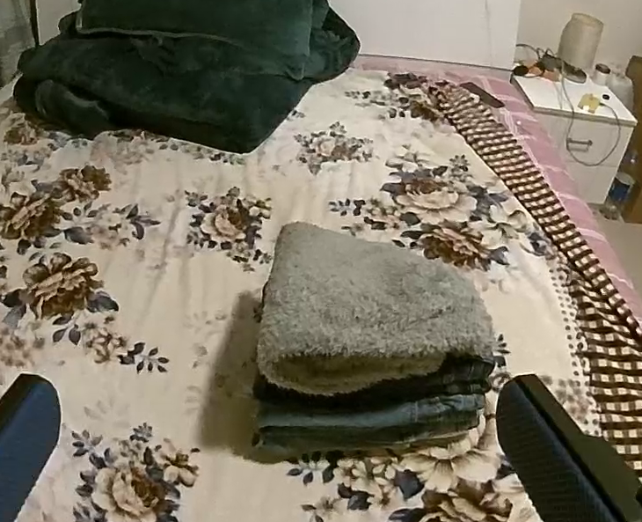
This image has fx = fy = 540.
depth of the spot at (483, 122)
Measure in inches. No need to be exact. 58 inches.
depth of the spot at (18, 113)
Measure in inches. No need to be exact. 51 inches.
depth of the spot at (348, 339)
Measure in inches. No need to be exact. 24 inches.
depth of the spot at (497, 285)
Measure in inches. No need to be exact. 39 inches.
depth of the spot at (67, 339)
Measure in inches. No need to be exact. 32 inches.
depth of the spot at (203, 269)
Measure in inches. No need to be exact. 38 inches.
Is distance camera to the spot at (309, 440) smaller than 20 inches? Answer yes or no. No.
